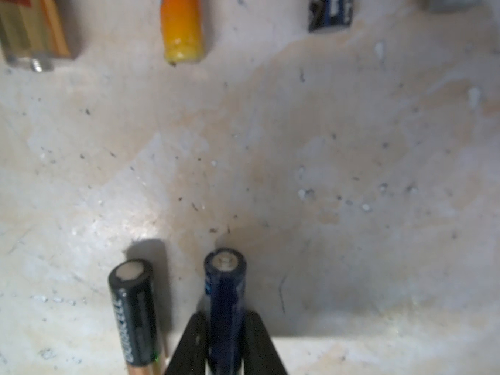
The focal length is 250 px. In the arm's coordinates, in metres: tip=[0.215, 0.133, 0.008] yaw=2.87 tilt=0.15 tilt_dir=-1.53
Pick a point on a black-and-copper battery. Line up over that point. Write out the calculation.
Black-and-copper battery: pixel (131, 285)
Spot straight below the gripper: (226, 331)
Offset right in the image: about -0.030 m
Offset up in the image: about 0.028 m
Image right, in the arm's axes = (cos(yaw), sin(yaw)) = (cos(2.87), sin(2.87)) = (-0.963, 0.268)
Image up, in the arm's axes = (-sin(yaw), cos(yaw)) = (-0.268, -0.963)
Move = offset right * image right + offset up * image up = -0.030 * (-0.963, 0.268) + 0.028 * (-0.268, -0.963) = (0.021, -0.035) m
Target = tip + move = (0.215, 0.133) + (0.021, -0.035) = (0.236, 0.098) m
Distance to move = sqrt(0.021^2 + (-0.035)^2) = 0.041 m
Lined up already (within 0.02 m)? 0.041 >= 0.02, so no
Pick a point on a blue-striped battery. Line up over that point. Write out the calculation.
Blue-striped battery: pixel (224, 263)
Spot straight below the gripper: (226, 331)
Offset right in the image: about -0.001 m
Offset up in the image: about 0.033 m
Image right, in the arm's axes = (cos(yaw), sin(yaw)) = (cos(2.87), sin(2.87)) = (-0.963, 0.268)
Image up, in the arm's axes = (-sin(yaw), cos(yaw)) = (-0.268, -0.963)
Move = offset right * image right + offset up * image up = -0.001 * (-0.963, 0.268) + 0.033 * (-0.268, -0.963) = (-0.008, -0.032) m
Target = tip + move = (0.215, 0.133) + (-0.008, -0.032) = (0.207, 0.101) m
Distance to move = sqrt((-0.008)^2 + (-0.032)^2) = 0.033 m
Lined up already (within 0.02 m)? 0.033 >= 0.02, so no
